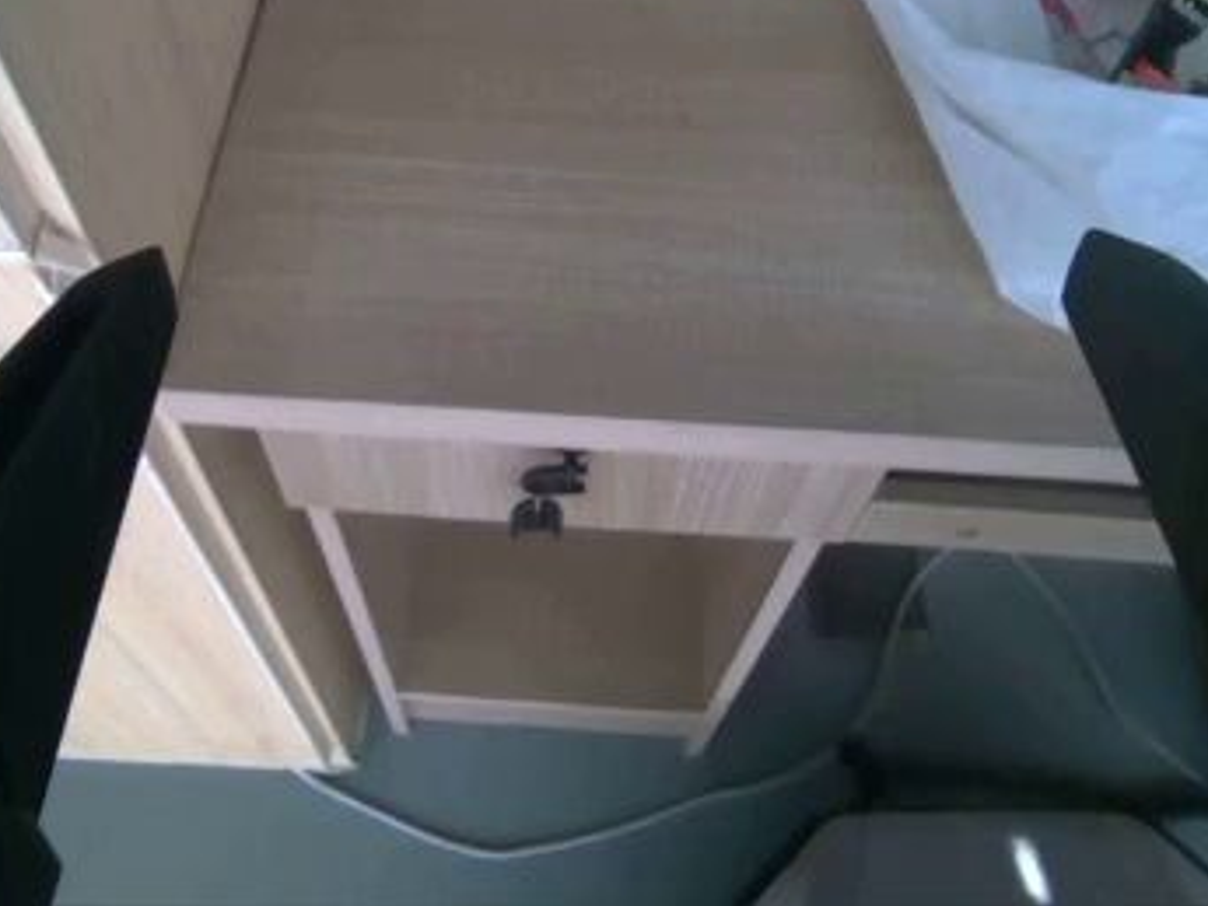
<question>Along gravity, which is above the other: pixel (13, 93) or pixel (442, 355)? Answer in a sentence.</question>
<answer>It's pixel (13, 93).</answer>
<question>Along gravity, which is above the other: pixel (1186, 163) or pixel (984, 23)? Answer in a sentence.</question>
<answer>Pixel (1186, 163) is higher.</answer>
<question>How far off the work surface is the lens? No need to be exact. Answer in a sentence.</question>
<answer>The camera is at 41 cm.</answer>
